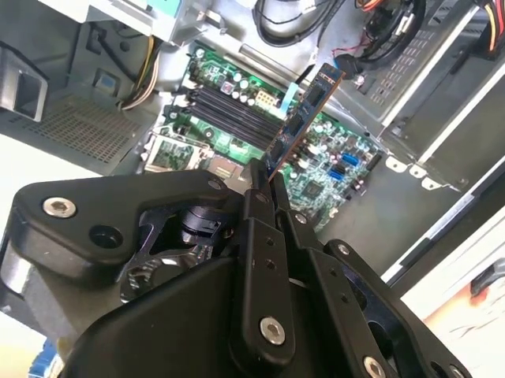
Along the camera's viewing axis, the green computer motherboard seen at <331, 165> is 37.6 cm out.
